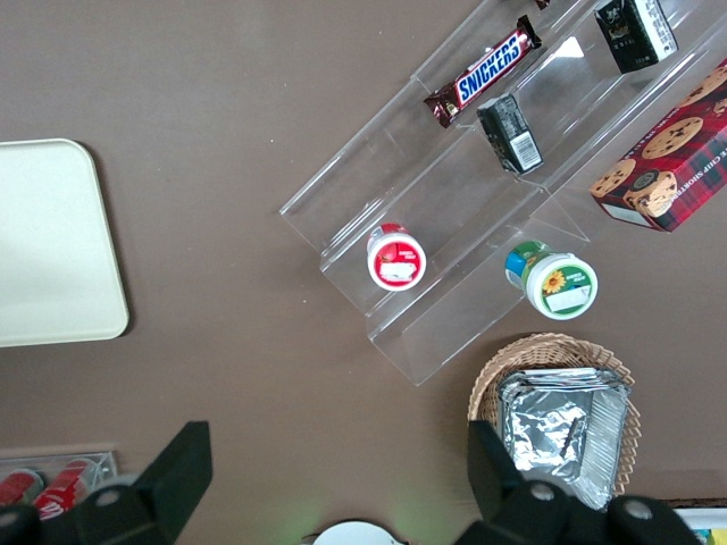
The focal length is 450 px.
From where the camera sits, does the point at [335, 40] lie nearer than the point at [172, 316]? Answer in JSON. Answer: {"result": true}
Give the 3D distance separating the point at [292, 424] and the point at [418, 186]. Measure in cm. No need to be exact. Answer in JSON. Answer: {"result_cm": 38}
Depth comparison between the point at [176, 458] and the point at [249, 432]: which is farther? Answer in JSON. Answer: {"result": "point at [249, 432]"}
Looking at this photo, what's the depth of the point at [418, 186] (cm)? No need to be exact. Answer in JSON. Answer: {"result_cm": 57}
Let me know the depth of the point at [242, 508]. Measure in cm. No need to be exact. Answer in JSON. Answer: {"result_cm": 69}
Can you tell how far the point at [292, 424] is from the camera (cm)? No need to be exact. Answer in JSON. Answer: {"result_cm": 66}
Estimate the real-world distance between the point at [249, 432] and the point at [242, 508]. Measure in cm. No need to be exact. Answer in JSON. Answer: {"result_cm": 14}
Give me the direct distance from the point at [335, 40] to the point at [176, 458]. Measure in cm. No need to be exact. Answer in JSON. Answer: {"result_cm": 51}
